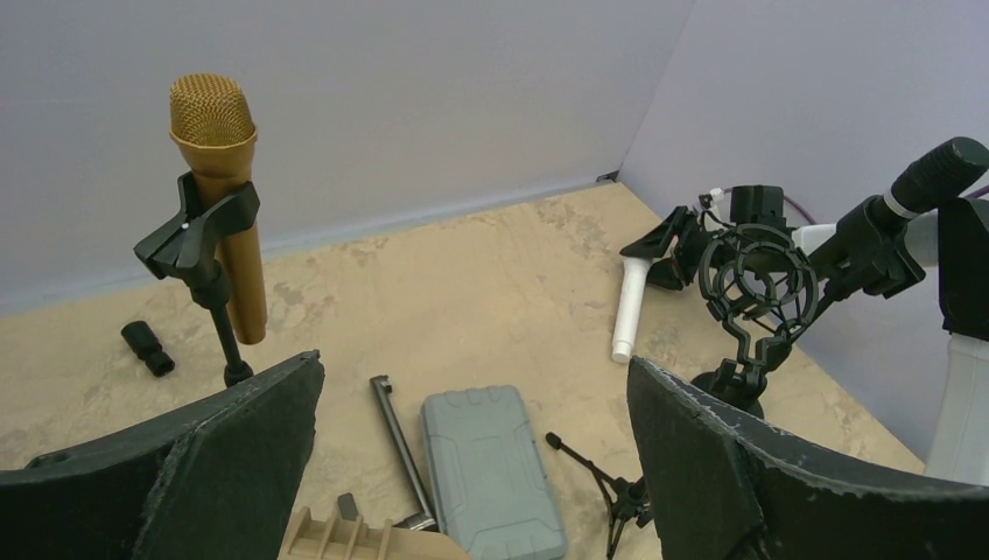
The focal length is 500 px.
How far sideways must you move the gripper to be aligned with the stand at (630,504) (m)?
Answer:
0.141 m to the right, roughly.
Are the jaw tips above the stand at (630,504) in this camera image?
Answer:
Yes.
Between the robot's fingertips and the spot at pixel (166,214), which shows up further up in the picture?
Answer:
The spot at pixel (166,214) is further up in the picture.
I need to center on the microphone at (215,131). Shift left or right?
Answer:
I'd say left.
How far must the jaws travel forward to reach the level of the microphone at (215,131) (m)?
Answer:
About 0.190 m, forward only.
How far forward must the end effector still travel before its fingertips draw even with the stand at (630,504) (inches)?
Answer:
About 3.7 in, forward only.
